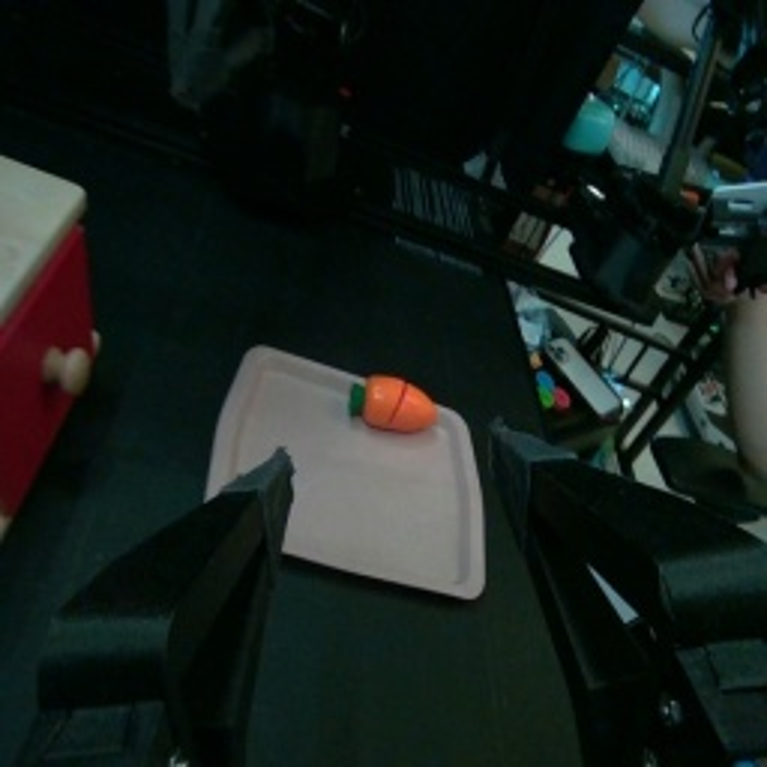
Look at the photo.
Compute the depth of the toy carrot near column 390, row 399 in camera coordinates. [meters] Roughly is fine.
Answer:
0.44
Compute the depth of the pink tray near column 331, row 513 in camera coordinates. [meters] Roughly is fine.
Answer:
0.38
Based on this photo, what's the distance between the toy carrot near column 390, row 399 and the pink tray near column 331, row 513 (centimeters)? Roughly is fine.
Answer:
10
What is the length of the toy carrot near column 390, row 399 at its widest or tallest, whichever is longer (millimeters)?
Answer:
79
